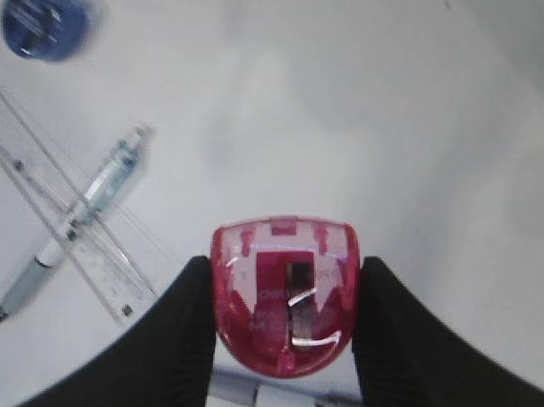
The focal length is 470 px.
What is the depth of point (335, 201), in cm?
23.7
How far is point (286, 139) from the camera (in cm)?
23.8
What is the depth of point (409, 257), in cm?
23.3
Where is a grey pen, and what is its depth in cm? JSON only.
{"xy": [123, 160], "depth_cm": 25.0}
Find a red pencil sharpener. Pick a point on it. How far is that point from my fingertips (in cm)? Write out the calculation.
Where the fingertips would meet: at (282, 269), depth ≈ 12.1 cm
Red pencil sharpener: at (286, 271), depth ≈ 11.4 cm
Forward = object depth − fingertip depth = 11.4 − 12.1 = -0.7 cm
Right of the fingertips ≈ 0.1 cm
Down from the fingertips ≈ -0.1 cm
Straight-line distance = √(forward² + right² + down²) = √((-0.7)² + 0.1² + (-0.1)²) = 0.7 cm
